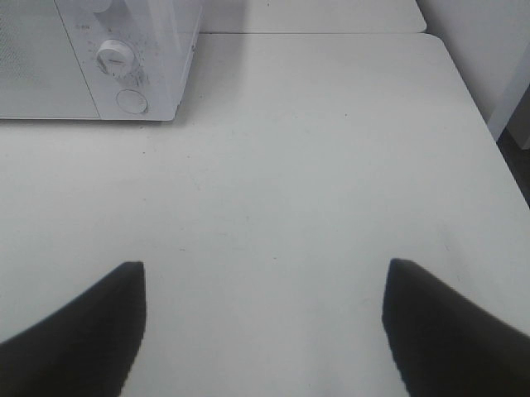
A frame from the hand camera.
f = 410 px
Query: Dragging the microwave seen at (103, 59) to the left in the image: away from the centre or toward the centre?
Result: away from the centre
Query: Taking leftward in the camera view as positive, is the sideways position of the round button seen at (131, 101) minus that of the gripper negative or positive?
Result: positive
